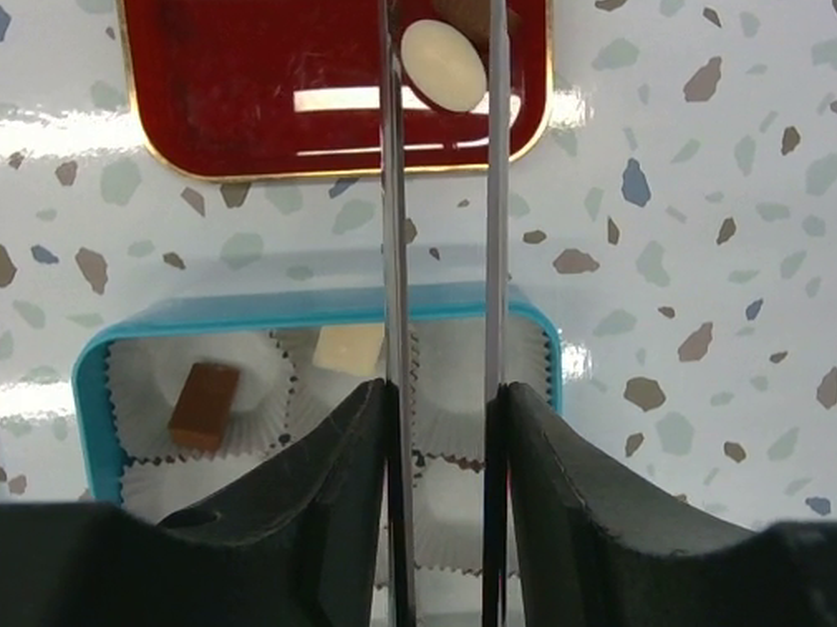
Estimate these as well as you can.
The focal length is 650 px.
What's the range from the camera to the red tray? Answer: 26.5 centimetres
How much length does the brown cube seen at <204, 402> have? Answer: 3.9 centimetres
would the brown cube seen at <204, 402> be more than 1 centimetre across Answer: yep
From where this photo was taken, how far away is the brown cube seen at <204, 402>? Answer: 27.5 centimetres
